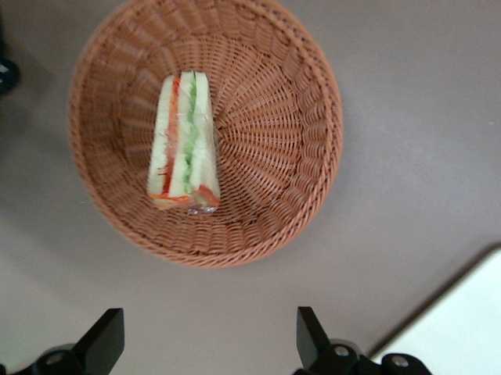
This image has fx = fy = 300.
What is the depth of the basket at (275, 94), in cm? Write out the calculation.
Real size ≈ 28.9 cm
Edge pixels: (70, 133), (341, 133)
Size in the image = 341 - 70 = 271 px
Distance from the camera = focal length × real size / size in the image = 300 × 28.9 / 271 = 32.0 cm
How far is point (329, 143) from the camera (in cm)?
29.6
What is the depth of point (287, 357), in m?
0.42
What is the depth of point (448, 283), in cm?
37.4
